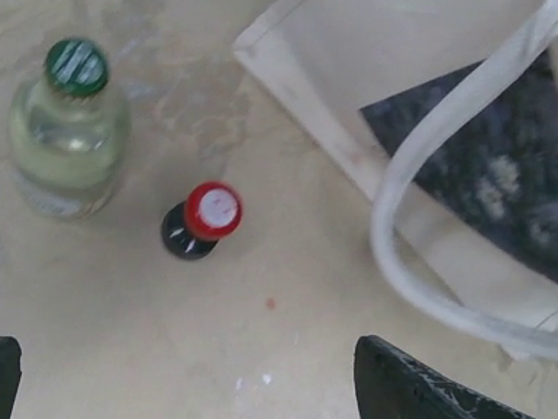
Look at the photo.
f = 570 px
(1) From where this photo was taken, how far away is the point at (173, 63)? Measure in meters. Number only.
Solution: 0.441
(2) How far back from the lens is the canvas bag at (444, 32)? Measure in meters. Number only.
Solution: 0.321
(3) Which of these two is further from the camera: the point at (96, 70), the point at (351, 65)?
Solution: point at (351, 65)
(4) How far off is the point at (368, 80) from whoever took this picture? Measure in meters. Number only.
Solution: 0.399
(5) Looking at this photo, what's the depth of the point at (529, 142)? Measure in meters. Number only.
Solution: 0.292
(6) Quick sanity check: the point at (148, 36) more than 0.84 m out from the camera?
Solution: No
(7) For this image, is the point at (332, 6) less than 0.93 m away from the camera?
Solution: Yes
